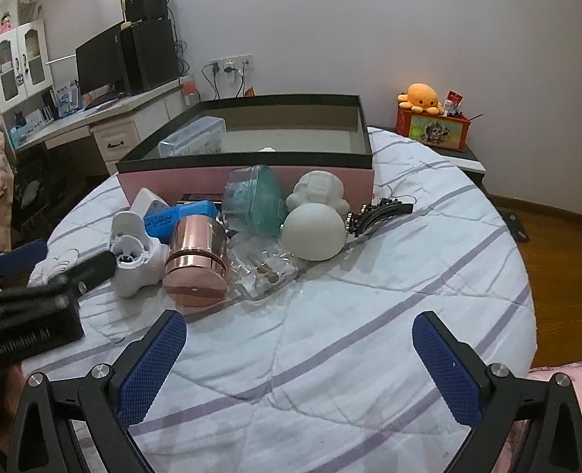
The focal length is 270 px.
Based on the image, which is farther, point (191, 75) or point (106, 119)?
point (191, 75)

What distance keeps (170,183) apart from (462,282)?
0.946 feet

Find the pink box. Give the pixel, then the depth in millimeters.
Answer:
(171, 182), 263 millimeters

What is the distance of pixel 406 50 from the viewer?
38.70 inches

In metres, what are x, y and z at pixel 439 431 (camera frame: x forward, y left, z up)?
(0.102, -0.080, -0.106)

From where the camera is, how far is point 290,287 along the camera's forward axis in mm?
192

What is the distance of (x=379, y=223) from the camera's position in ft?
0.77

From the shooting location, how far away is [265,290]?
0.19 metres

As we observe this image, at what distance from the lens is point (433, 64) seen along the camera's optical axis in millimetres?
989

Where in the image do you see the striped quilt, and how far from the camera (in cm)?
[347, 353], 14.9 cm

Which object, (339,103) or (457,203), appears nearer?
(457,203)

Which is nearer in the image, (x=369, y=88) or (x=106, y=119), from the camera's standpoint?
(x=106, y=119)

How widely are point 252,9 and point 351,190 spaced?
1.32 meters

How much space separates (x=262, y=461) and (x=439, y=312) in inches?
5.67

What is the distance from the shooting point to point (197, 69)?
123.5cm

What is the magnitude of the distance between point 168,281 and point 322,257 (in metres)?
0.11

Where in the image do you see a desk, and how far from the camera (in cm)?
[96,120], 93.3 cm

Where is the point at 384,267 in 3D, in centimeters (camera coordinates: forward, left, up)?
(19.7, -7.0, -2.4)

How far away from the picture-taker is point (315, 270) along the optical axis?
0.662ft

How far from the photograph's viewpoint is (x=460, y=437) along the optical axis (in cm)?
9.6
